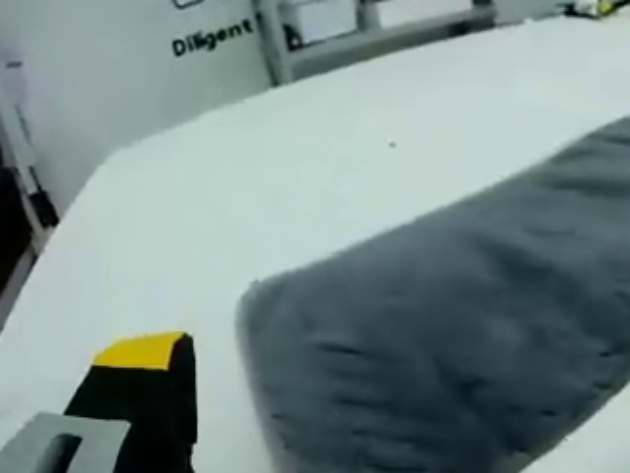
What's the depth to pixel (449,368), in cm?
~17.6 centimetres

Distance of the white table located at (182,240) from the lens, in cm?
~38.5 centimetres

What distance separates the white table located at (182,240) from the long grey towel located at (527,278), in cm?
~30.6 centimetres

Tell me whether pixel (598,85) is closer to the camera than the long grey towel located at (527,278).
no

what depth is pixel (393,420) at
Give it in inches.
~6.4 inches

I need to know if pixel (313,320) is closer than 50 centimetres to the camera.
yes

